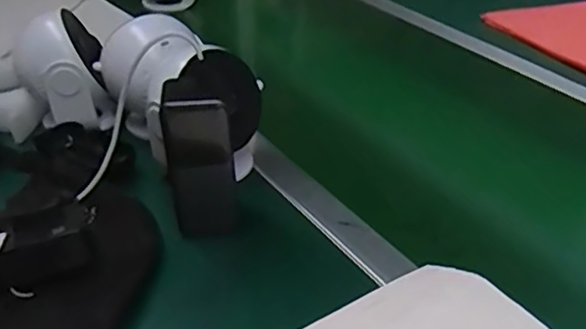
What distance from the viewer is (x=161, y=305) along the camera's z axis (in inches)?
17.92

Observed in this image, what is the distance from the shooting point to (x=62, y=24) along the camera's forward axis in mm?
658

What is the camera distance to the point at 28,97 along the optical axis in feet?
2.207

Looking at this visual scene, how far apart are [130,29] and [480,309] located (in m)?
0.449

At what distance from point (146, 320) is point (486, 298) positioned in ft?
0.863

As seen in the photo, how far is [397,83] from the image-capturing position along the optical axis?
1897 mm

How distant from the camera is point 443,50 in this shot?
180.1 centimetres

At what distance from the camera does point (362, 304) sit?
455 mm

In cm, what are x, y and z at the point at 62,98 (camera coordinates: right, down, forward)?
(-24.7, -6.8, 66.1)

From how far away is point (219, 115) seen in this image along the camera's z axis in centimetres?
47.9

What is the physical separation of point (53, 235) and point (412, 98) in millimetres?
1548

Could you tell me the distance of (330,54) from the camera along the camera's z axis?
186.8 cm

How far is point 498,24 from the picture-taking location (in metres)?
0.981

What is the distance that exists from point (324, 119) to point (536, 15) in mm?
1001

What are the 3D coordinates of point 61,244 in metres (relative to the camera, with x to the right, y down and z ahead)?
(-0.183, 0.065, 0.474)

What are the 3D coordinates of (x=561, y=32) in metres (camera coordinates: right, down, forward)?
(0.432, -0.209, 0.960)
